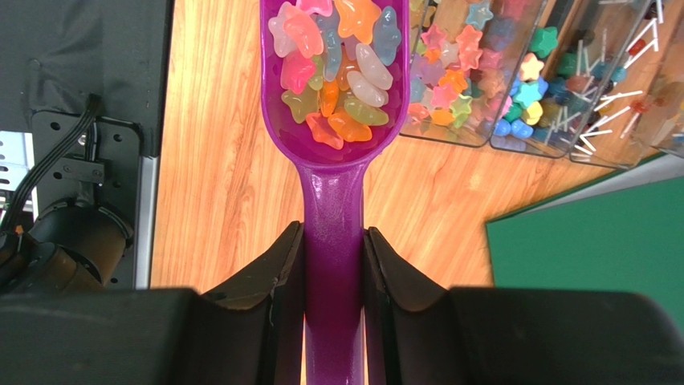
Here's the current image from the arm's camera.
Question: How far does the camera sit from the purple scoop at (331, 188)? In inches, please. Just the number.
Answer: 5

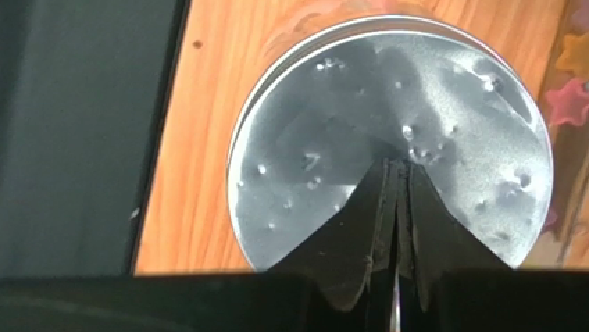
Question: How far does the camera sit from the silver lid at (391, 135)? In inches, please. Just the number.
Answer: 6

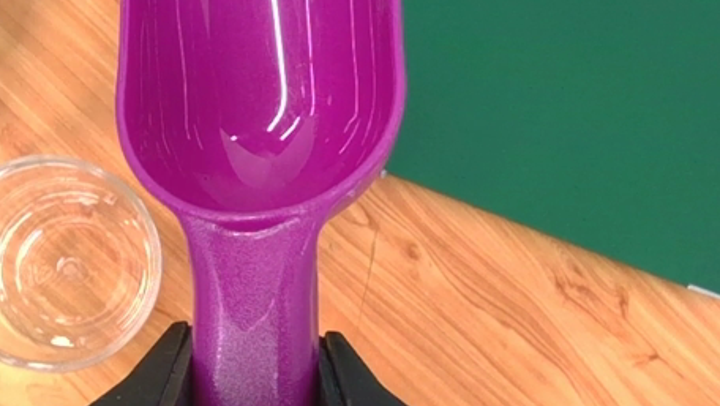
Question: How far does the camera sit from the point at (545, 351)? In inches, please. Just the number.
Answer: 16

